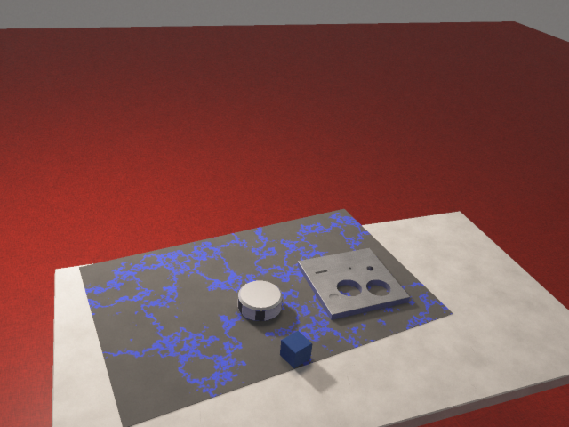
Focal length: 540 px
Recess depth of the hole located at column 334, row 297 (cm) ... 0.3
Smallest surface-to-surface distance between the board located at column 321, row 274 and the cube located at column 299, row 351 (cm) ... 9.7
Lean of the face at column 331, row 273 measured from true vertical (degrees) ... 89
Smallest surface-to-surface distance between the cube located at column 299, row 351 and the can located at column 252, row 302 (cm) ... 7.5
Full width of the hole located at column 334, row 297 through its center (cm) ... 2.2
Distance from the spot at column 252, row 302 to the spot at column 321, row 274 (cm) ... 18.2
